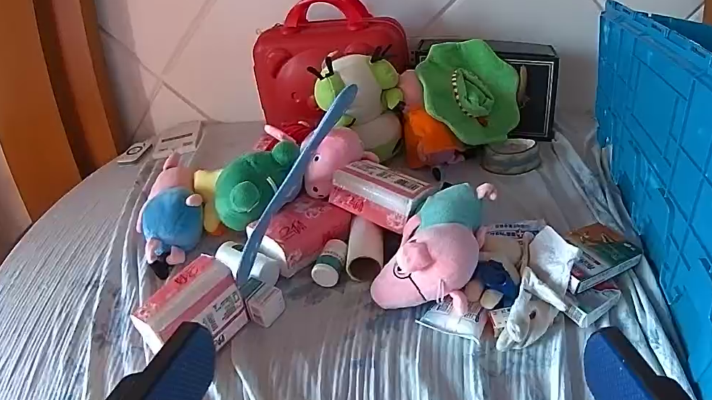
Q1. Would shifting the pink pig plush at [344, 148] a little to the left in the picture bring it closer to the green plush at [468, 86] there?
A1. no

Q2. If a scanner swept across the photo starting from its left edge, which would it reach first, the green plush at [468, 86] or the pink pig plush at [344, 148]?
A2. the pink pig plush

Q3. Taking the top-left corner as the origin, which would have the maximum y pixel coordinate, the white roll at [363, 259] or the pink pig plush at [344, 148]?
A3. the white roll

